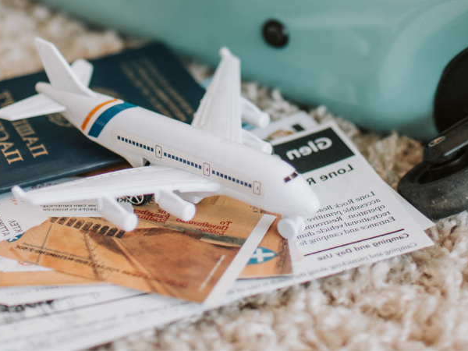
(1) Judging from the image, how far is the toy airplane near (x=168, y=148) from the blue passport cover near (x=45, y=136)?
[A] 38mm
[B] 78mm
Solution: B
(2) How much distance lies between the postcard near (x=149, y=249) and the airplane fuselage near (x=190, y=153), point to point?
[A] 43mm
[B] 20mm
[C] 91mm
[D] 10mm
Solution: A
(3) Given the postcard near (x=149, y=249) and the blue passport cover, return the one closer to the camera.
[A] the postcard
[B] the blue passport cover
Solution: A
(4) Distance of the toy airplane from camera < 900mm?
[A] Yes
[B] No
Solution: A
